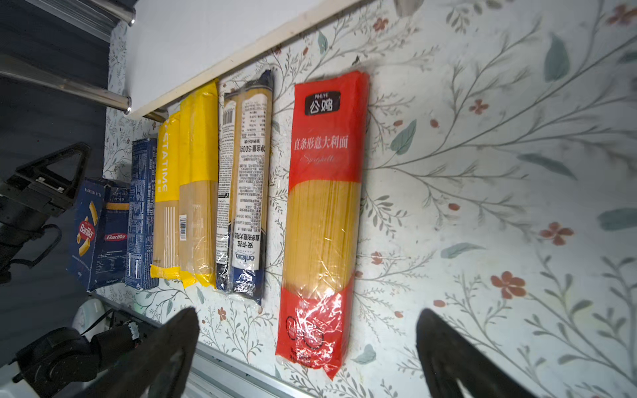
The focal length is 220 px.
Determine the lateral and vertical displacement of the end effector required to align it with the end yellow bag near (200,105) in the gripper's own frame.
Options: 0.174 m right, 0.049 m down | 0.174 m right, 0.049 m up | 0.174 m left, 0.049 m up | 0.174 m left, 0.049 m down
0.174 m left, 0.049 m up

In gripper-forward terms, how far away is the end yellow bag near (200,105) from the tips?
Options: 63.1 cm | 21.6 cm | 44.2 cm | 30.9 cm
30.9 cm

